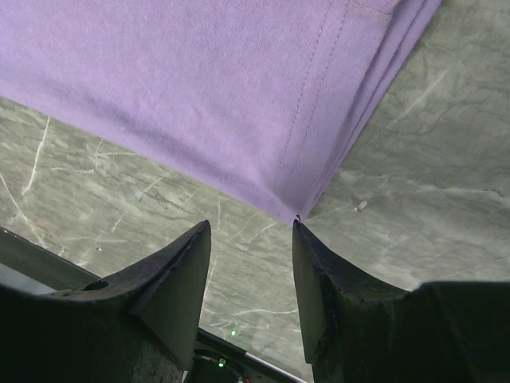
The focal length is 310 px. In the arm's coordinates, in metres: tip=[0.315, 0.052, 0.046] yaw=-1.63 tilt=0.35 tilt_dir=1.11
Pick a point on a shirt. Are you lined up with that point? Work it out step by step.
Shirt: at (223, 88)
Going straight down, the gripper lands at: (270, 186)
Error right in the image ≈ -0.024 m
Error up in the image ≈ 0.052 m
Image right, in the arm's axes = (cos(yaw), sin(yaw)) = (cos(-1.63), sin(-1.63)) = (-0.059, -0.998)
Image up, in the arm's axes = (-sin(yaw), cos(yaw)) = (0.998, -0.059)
Move = error right · image right + error up · image up = -0.024 · (-0.059, -0.998) + 0.052 · (0.998, -0.059) = (0.053, 0.021) m
Goal = tip + move = (0.315, 0.052) + (0.053, 0.021) = (0.368, 0.073) m
Length of the move = √(0.053² + 0.021²) = 0.057 m
Lined up (within 0.02 m)? 0.057 ≥ 0.02, so no
